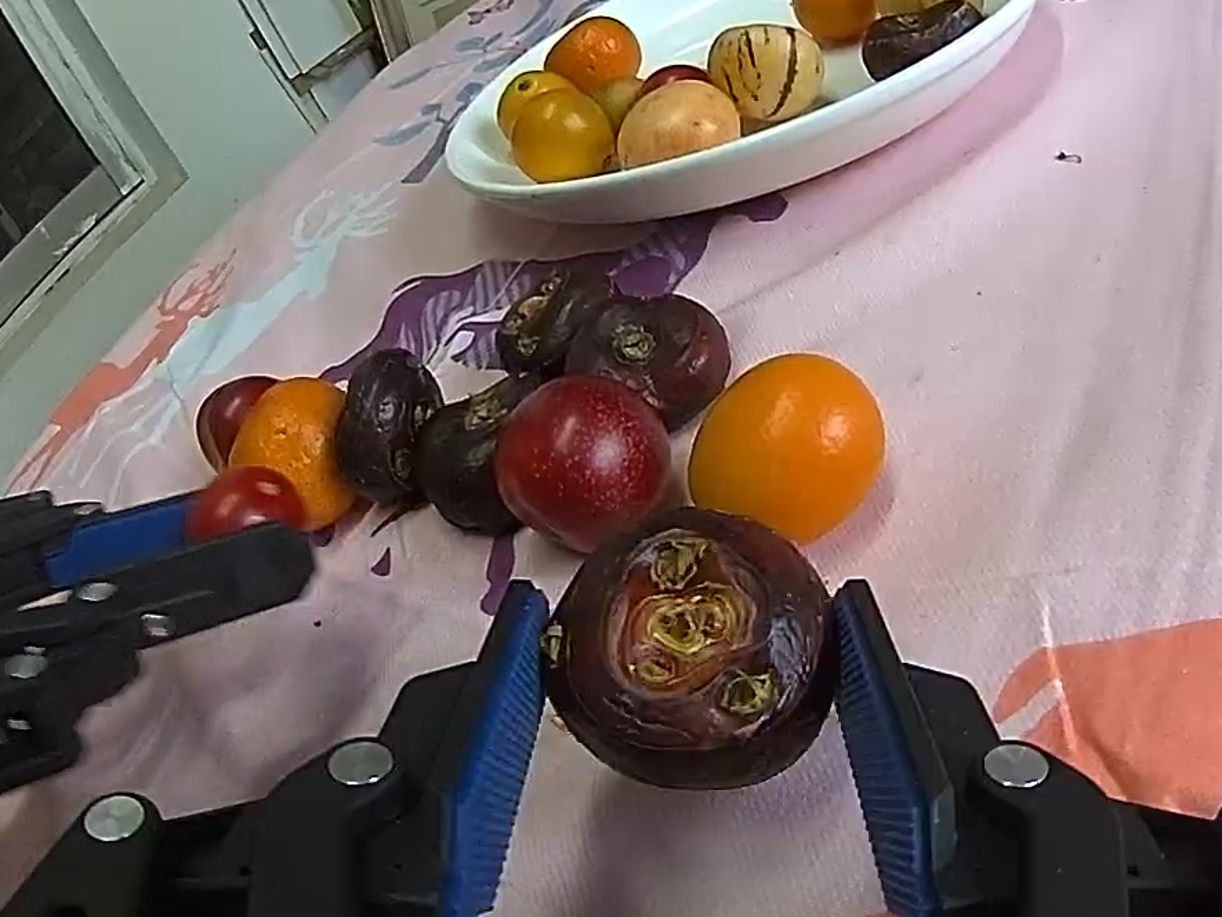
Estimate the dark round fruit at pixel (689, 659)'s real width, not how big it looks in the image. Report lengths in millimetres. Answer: 39 mm
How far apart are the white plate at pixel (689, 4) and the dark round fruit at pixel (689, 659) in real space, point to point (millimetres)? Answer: 391 mm
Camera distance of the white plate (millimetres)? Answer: 416 mm
